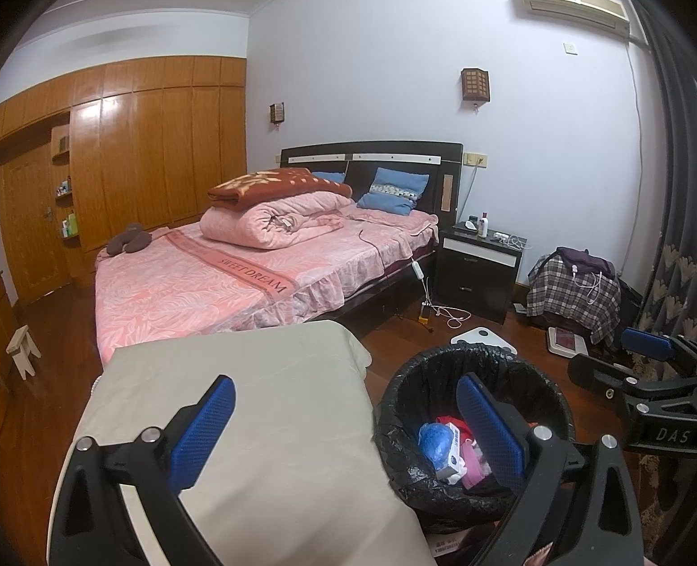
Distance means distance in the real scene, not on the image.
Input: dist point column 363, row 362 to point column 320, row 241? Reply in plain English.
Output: Best guess: 87 cm.
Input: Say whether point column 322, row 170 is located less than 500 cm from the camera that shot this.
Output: Yes.
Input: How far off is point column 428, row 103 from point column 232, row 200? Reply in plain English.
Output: Around 151 cm, point to point.
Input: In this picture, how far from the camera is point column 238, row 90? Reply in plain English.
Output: Approximately 271 cm.
